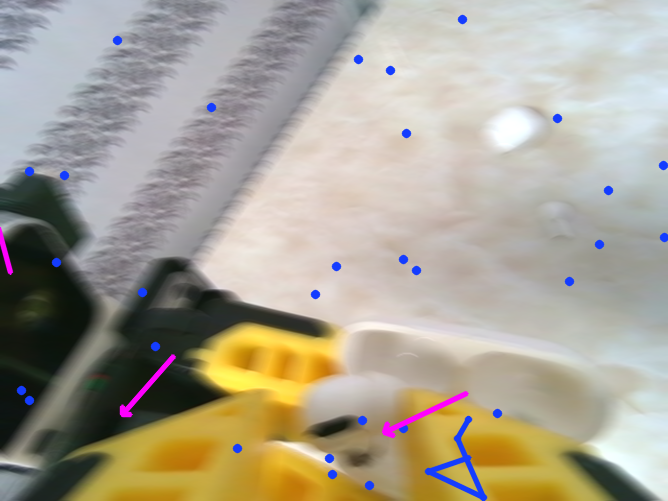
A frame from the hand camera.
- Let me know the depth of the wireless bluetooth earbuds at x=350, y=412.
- 3.2 inches
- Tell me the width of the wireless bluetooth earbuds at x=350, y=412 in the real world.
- 0.6 inches
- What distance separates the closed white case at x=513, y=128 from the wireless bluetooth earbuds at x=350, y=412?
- 15.5 inches
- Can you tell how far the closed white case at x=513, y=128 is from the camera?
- 15.7 inches
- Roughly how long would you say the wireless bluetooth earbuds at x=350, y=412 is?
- 0.8 inches
